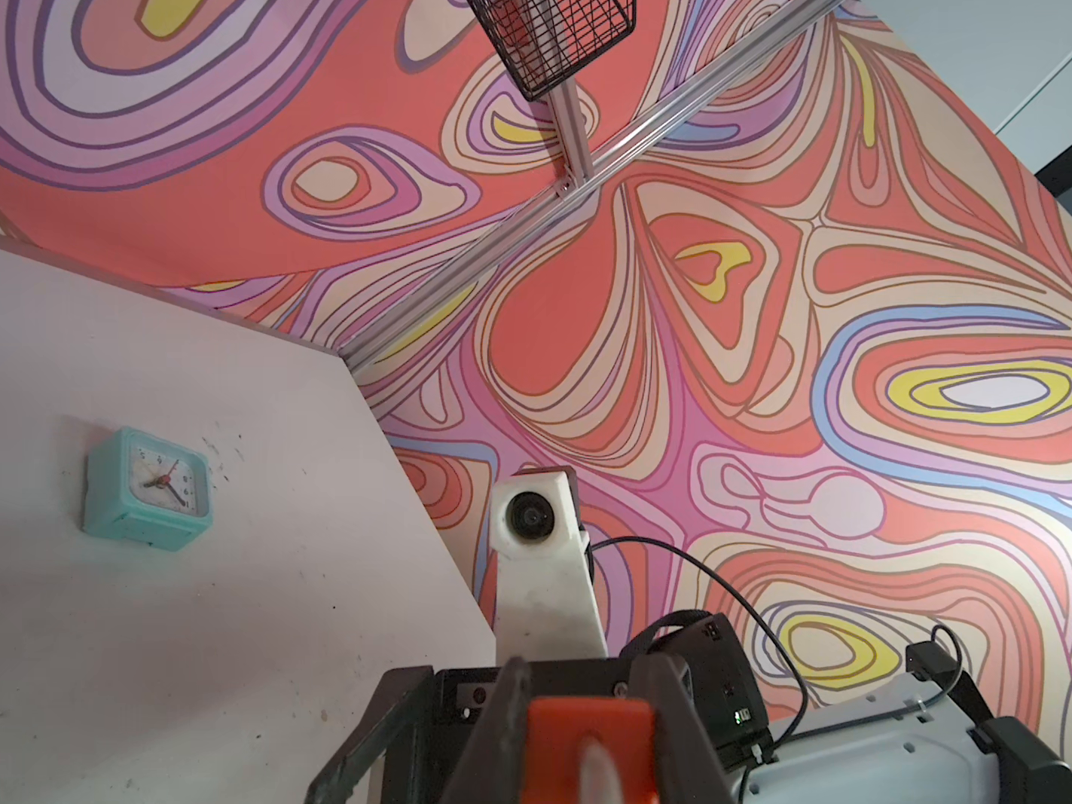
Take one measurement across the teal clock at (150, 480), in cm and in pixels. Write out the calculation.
True size ≈ 6.4 cm
Opposite edges: (139, 541), (159, 439)
Size in pixels = √((159 - 139)² + (541 - 439)²) = 104 px
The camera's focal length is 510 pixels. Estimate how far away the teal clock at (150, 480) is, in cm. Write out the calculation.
Distance from the camera = focal length × true size / size in pixels = 510 × 6.4 / 104 = 31.4 cm
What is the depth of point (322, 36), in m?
0.426
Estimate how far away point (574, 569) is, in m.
0.216
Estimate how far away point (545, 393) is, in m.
0.766
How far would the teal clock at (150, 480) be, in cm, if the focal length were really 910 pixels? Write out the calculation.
Distance from the camera = focal length × true size / size in pixels = 910 × 6.4 / 104 = 56.0 cm
